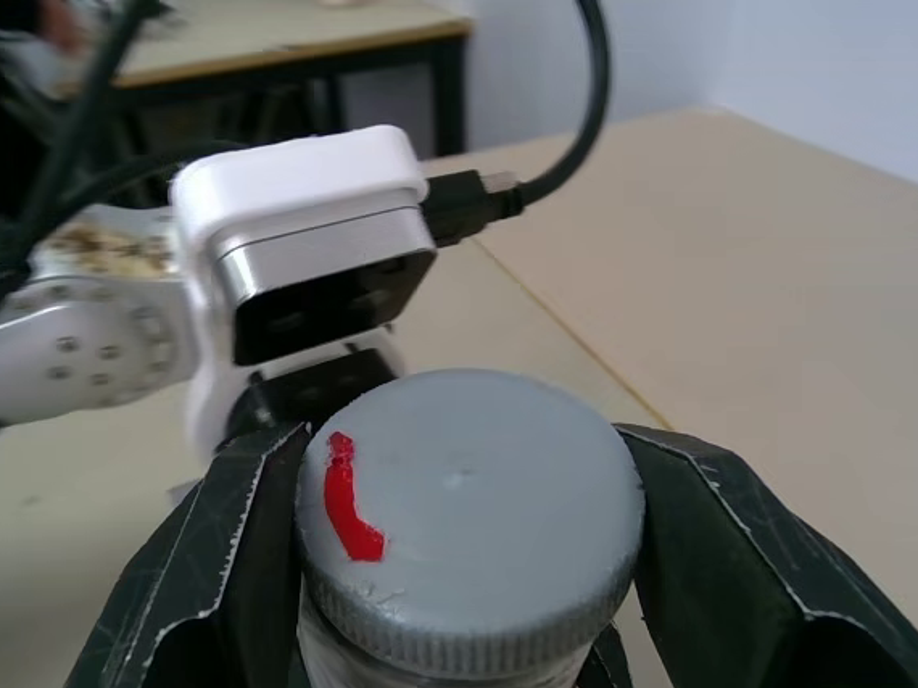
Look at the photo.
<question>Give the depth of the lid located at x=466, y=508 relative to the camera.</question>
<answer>82 mm</answer>
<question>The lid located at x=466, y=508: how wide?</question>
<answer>44 mm</answer>
